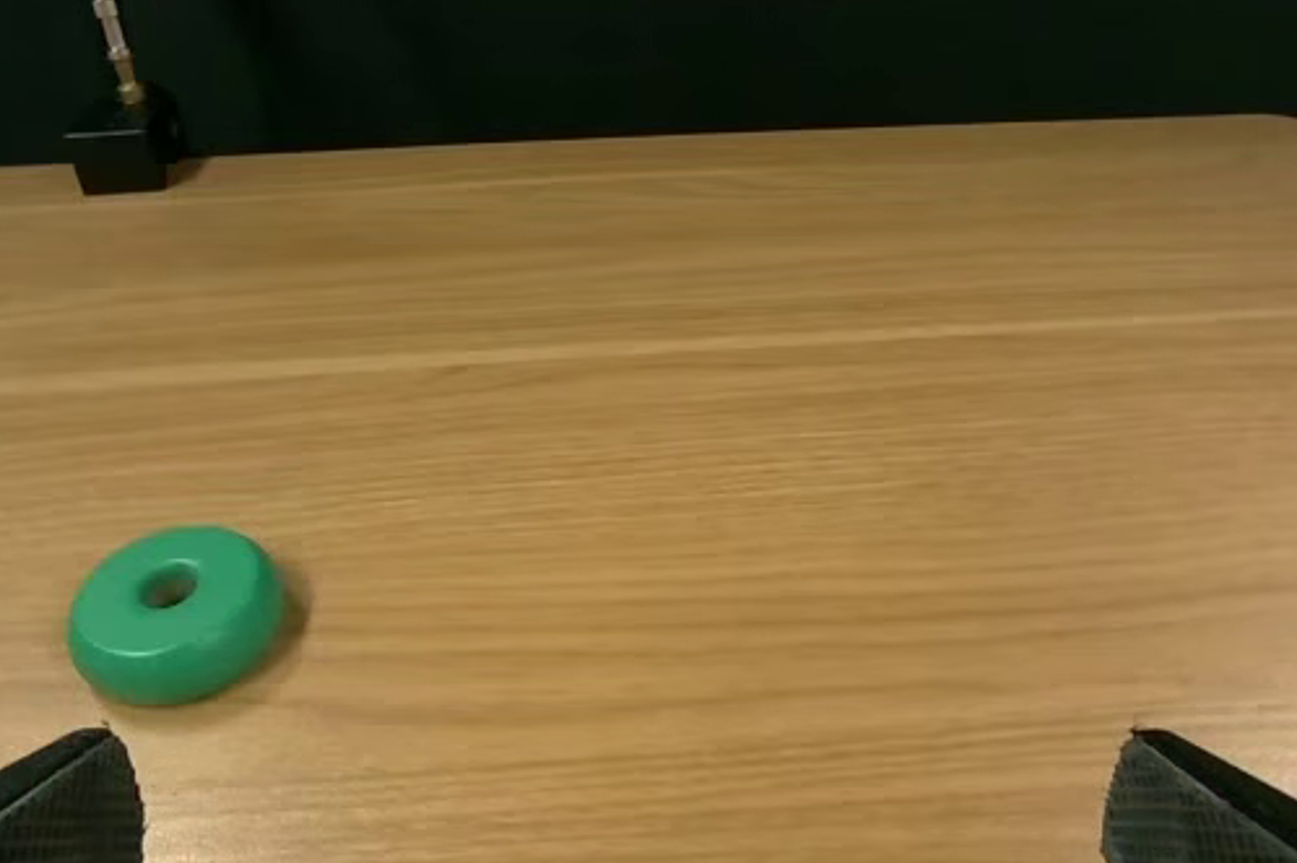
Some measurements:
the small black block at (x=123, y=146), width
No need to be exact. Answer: Something like 7 cm.
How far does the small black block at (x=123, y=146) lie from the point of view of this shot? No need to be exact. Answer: The camera is 54 cm from the small black block at (x=123, y=146).
